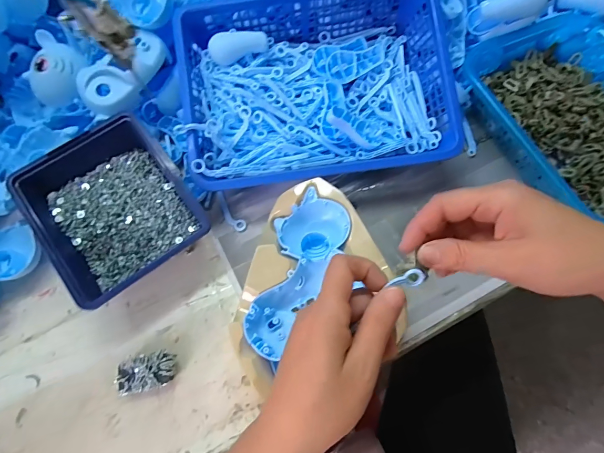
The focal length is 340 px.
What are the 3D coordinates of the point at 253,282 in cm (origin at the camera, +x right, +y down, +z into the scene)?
(-4.5, 5.2, 31.4)

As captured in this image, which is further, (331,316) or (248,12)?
(248,12)

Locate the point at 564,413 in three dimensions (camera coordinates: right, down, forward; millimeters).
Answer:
(700, 499, 898)

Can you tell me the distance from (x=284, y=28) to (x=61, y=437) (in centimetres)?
49.6

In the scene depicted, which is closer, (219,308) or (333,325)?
(333,325)

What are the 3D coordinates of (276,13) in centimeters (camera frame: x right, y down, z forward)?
(-2.9, -24.8, 39.3)

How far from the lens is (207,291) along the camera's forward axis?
0.365 m

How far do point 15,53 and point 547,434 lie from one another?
140.8 centimetres

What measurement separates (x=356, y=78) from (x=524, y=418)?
85.3 centimetres

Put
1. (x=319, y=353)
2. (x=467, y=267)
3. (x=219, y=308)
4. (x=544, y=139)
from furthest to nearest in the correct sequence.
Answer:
(x=544, y=139), (x=219, y=308), (x=467, y=267), (x=319, y=353)

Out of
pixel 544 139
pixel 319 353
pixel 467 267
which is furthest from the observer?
pixel 544 139

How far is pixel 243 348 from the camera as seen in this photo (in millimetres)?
297

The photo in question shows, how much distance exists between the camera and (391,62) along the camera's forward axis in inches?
15.84

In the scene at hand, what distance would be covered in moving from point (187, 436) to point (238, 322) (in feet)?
0.394

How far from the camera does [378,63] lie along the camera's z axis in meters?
0.396

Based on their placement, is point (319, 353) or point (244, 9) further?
point (244, 9)

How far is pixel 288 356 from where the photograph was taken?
0.224 m

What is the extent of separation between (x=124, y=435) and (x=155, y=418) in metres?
0.032

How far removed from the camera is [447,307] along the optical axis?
34.4cm

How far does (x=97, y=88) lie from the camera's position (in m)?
0.376

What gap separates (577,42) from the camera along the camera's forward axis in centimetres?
42.0

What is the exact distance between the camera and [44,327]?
0.366 m

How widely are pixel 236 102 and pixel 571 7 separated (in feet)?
1.450
